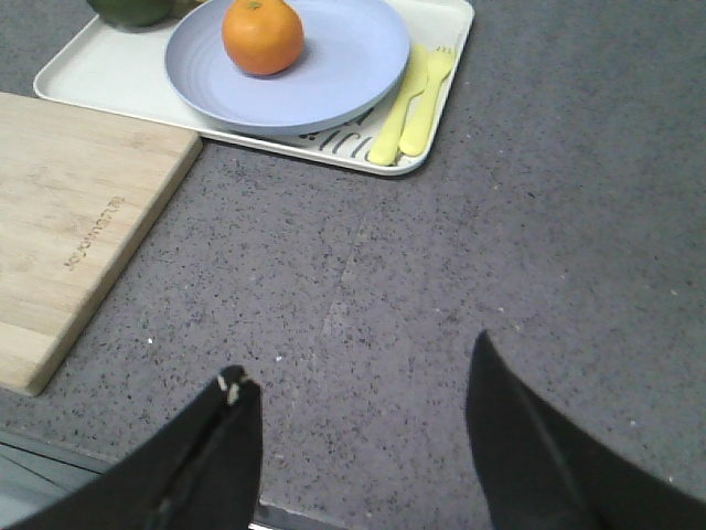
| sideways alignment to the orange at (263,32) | left 8.1 cm |
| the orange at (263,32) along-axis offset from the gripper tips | 41.1 cm |
